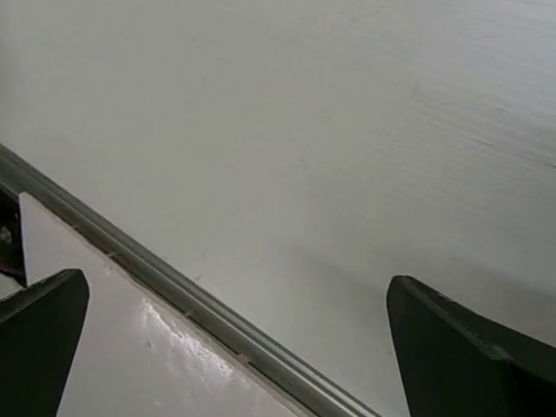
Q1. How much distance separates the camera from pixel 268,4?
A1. About 241 mm.

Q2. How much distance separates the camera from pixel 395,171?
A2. About 223 mm.

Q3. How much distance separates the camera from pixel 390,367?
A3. About 253 mm.

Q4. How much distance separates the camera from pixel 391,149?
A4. About 221 mm.

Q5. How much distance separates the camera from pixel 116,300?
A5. About 409 mm.

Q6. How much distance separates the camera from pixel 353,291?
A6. About 254 mm.

